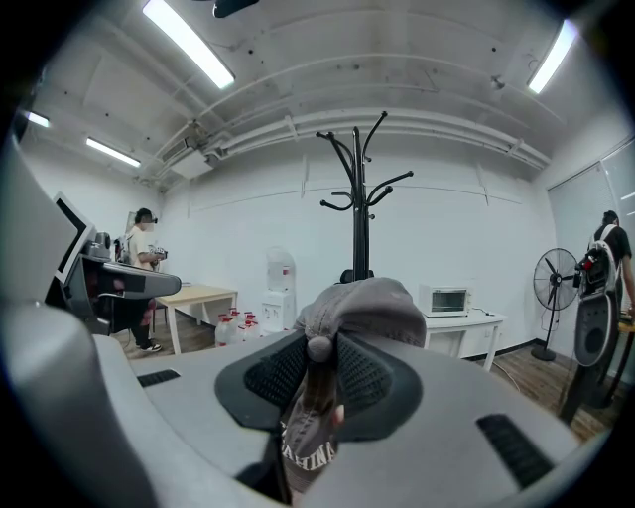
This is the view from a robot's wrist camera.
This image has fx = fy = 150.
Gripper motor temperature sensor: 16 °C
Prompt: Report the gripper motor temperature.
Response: The gripper motor temperature is 16 °C.

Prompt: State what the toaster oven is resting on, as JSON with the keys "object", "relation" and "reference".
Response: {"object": "toaster oven", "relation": "on", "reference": "white table"}

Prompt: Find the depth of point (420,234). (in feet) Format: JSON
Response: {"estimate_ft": 5}

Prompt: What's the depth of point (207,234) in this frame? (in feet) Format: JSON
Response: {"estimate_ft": 8}

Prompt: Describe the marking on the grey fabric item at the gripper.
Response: It has pale, light-coloured capital lettering on it.

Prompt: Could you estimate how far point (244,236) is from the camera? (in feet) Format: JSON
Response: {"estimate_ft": 7}

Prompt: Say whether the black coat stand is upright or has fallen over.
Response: The coat stand is upright.

